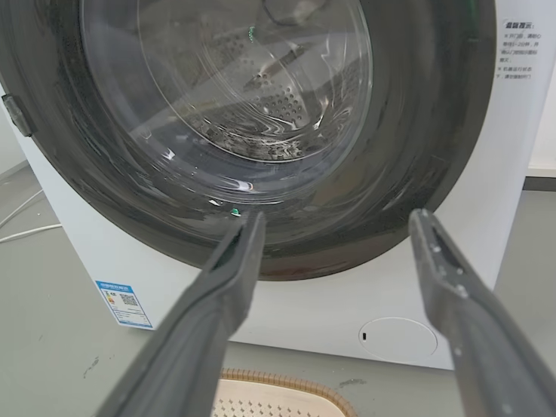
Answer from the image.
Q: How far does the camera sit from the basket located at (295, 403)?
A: Approximately 45.6 centimeters.
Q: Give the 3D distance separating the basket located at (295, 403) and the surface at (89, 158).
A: 38.3 centimeters or so.
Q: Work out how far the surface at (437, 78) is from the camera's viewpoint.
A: I'd say 28.3 centimeters.
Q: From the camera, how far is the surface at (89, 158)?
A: About 47.2 centimeters from the camera.
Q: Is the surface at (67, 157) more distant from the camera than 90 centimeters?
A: nope
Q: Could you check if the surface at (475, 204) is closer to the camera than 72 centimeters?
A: yep
